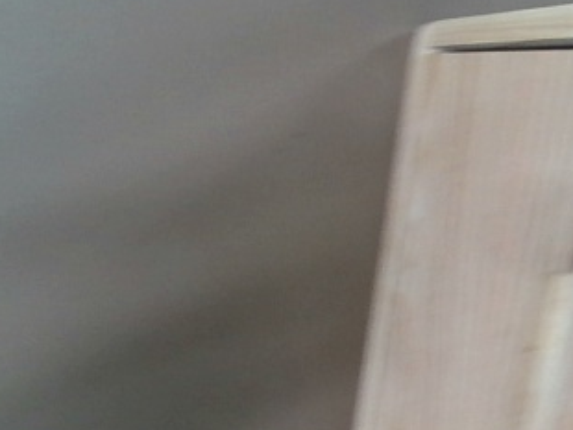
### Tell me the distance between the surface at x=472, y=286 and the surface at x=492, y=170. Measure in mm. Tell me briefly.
About 59 mm.

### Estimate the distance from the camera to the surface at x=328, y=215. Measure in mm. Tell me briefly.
Estimated at 429 mm.

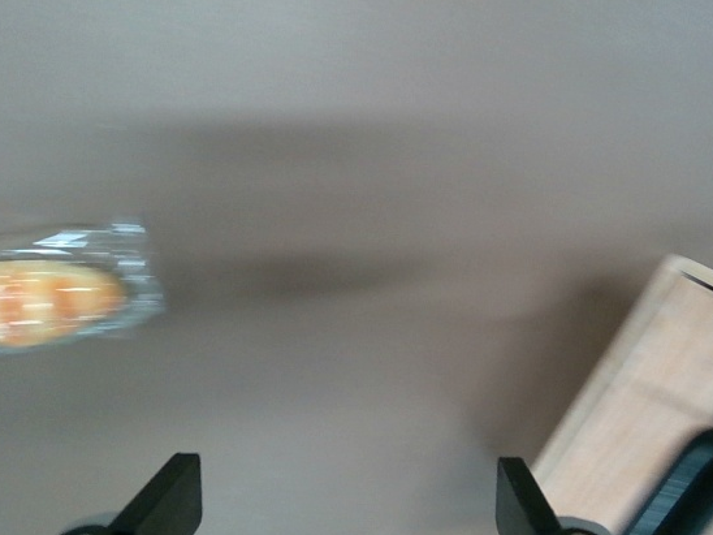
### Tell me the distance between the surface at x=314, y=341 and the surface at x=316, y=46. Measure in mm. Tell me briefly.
About 251 mm.

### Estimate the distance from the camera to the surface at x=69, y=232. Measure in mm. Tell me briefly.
Estimated at 386 mm.

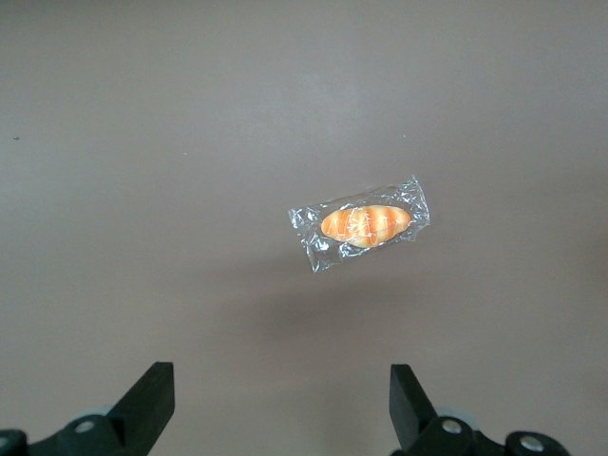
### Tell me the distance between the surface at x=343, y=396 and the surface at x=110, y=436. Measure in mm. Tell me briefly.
About 571 mm.

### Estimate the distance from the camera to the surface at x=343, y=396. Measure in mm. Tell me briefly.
Estimated at 617 mm.

